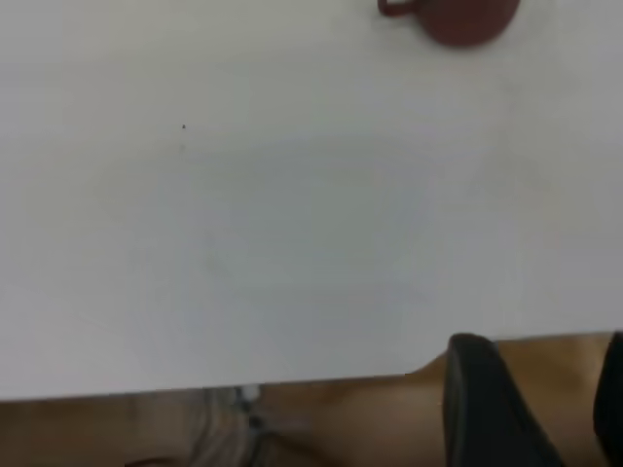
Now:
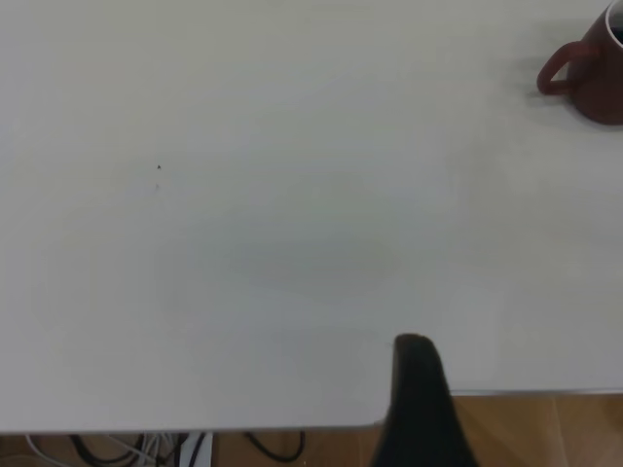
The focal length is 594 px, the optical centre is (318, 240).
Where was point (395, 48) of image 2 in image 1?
out of view
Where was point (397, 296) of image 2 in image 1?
[428, 250]
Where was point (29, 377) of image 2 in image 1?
[83, 343]
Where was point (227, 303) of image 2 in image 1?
[261, 264]
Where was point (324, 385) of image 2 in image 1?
[360, 341]
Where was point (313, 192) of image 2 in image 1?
[340, 146]
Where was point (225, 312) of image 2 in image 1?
[260, 274]
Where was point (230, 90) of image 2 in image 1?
[248, 39]
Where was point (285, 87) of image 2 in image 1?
[305, 31]
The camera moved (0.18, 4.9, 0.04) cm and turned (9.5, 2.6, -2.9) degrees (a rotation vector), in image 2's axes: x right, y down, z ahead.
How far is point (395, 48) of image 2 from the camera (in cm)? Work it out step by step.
Match in image 1: out of view, so can't triangulate
Estimated depth: about 60.7 cm
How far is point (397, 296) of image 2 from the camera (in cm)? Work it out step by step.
Match in image 1: (428, 250)
Lens distortion: small
Without the rotation = (428, 250) rotated by (-9.5, -2.6, 2.9) degrees = (399, 354)
Parallax in y = 354 - 296 = 58 px
Pixels from centre = 354 - 240 = 114 px
Depth = (focal length * move down - pixels from centre * move ahead) / parallax = (594 * 4.9 - 114 * 0.04) / 58 = (2910.6 - 4.56) / 58 = 2906.04 / 58 = 50.1 cm
